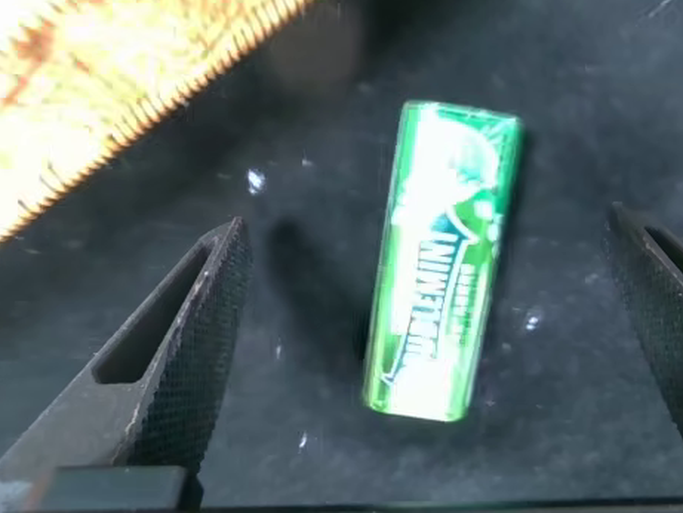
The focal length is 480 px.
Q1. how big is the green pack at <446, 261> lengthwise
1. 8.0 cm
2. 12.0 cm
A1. 1

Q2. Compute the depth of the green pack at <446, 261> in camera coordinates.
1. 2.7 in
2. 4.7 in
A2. 2

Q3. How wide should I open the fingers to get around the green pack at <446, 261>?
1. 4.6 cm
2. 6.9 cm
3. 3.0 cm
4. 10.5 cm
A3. 3

